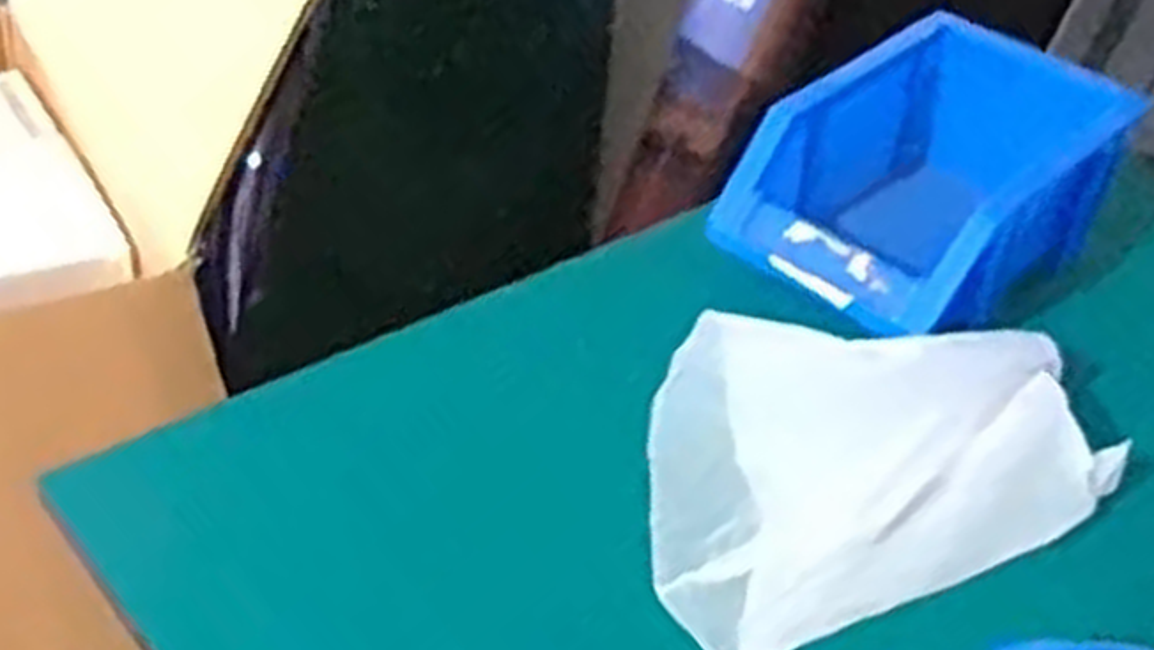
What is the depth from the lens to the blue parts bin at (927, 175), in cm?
64.5
